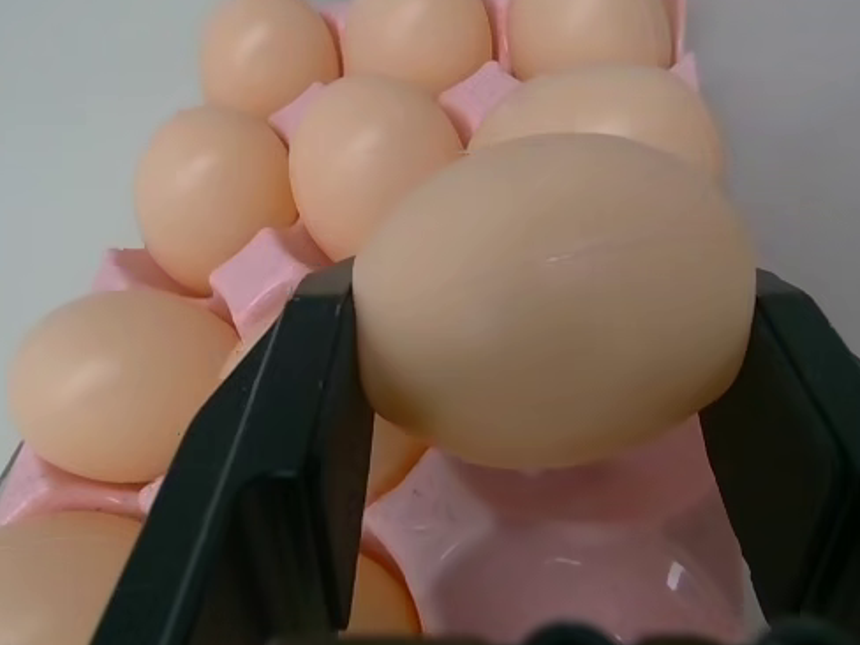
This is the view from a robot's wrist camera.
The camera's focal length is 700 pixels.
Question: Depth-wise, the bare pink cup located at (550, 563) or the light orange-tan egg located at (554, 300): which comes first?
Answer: light orange-tan egg

